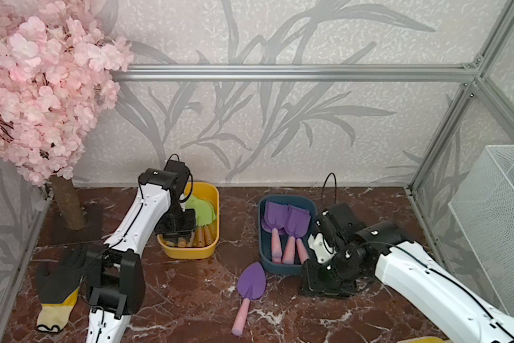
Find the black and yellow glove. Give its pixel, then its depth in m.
(52, 262), 1.057 m
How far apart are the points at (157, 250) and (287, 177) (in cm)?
48.6
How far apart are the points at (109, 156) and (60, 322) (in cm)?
50.8
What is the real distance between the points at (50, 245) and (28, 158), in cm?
32.7
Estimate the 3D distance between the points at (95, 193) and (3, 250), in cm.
31.0
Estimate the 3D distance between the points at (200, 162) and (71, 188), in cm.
38.8
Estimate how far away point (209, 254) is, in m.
1.040
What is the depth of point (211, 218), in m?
1.124
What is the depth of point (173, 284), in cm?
101.4
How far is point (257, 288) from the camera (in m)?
1.001
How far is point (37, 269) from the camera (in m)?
1.030
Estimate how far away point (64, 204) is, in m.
1.037
